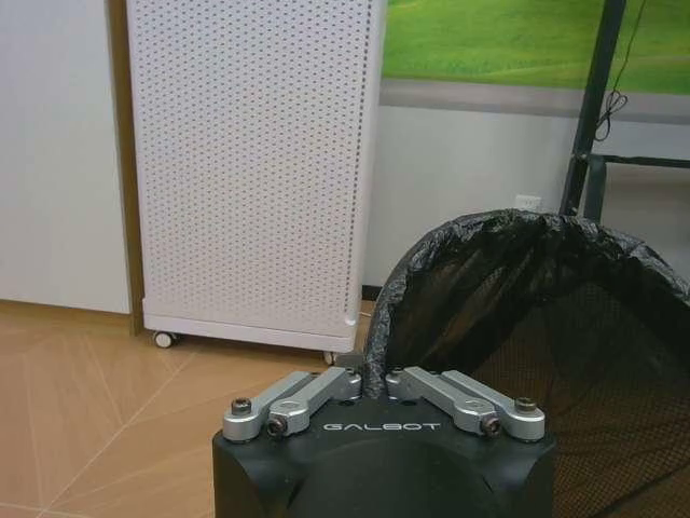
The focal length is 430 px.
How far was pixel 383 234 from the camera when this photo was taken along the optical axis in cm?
153.5

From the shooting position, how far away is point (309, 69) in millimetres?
917

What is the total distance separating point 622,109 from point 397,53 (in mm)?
738

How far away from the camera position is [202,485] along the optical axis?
72.3cm

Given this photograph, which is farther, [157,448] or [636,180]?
[636,180]

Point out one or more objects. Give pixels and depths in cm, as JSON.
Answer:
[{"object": "tall white perforated appliance", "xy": [253, 162], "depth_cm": 98.7}]

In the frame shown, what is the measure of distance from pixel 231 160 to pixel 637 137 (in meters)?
1.268

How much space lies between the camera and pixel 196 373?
3.434 ft

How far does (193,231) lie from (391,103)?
78.4 centimetres

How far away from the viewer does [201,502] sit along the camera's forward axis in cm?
69.0

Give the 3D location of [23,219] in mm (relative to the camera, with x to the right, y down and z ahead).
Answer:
(-867, -120, 1130)

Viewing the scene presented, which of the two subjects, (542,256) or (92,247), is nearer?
(542,256)

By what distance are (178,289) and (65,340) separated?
36.9cm

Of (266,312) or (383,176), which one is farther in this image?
(383,176)

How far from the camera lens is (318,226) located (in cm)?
100.6

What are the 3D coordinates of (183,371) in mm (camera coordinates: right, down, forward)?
(-404, 268, 1053)

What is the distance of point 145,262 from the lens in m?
1.094

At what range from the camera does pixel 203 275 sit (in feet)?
3.546
